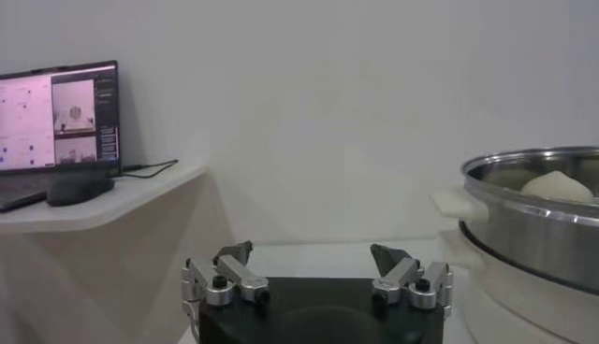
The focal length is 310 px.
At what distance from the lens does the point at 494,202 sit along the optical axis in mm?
303

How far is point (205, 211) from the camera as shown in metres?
0.746

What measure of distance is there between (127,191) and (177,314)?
1.480ft

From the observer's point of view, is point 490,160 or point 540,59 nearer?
point 490,160

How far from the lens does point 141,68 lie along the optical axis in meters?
0.707

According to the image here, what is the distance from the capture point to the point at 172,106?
71.2cm

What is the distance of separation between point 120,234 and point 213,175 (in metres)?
0.305

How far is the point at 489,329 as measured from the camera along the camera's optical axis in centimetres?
34.0

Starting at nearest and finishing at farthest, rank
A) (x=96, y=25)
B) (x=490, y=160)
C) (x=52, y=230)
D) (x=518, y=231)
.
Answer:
(x=518, y=231) → (x=52, y=230) → (x=490, y=160) → (x=96, y=25)

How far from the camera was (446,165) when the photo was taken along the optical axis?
0.660m

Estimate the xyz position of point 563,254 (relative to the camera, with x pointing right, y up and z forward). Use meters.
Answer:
(0.216, -0.064, 0.250)

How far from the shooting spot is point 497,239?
30.5cm

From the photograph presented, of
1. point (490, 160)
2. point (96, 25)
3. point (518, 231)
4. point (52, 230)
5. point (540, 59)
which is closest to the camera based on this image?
point (518, 231)

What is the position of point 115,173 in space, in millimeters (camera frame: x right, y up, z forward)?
(-405, 8, 675)

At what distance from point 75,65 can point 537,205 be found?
2.911 ft

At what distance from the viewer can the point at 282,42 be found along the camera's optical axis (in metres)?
0.657

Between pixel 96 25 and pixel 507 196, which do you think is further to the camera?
pixel 96 25

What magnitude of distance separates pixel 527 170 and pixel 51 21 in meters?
1.016

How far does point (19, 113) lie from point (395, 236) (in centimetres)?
92.6

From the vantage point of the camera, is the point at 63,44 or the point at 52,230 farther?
the point at 63,44

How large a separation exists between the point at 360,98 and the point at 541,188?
364 millimetres

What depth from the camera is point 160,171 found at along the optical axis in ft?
2.153

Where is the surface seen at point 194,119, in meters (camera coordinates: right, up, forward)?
(-0.243, 0.133, 0.710)
